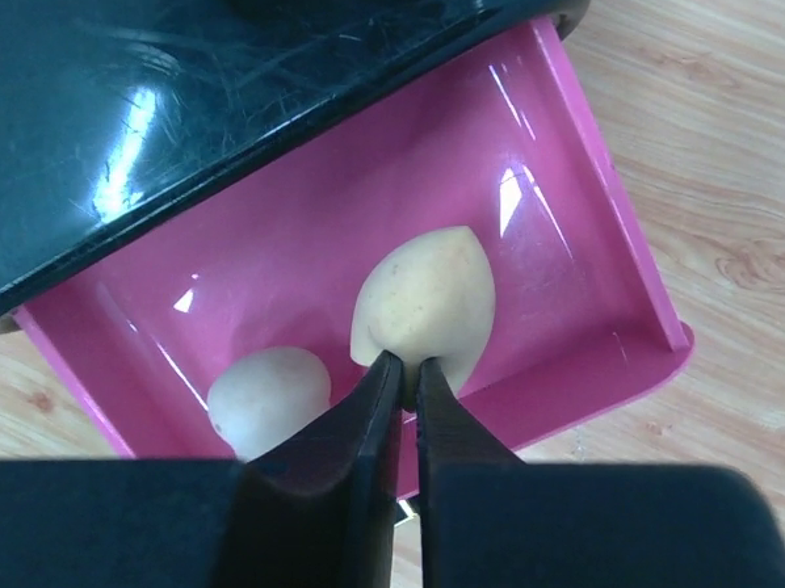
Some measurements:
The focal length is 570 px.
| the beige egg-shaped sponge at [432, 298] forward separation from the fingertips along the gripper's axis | 0.7 centimeters |
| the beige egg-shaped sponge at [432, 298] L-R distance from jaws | Right by 0.6 centimeters |
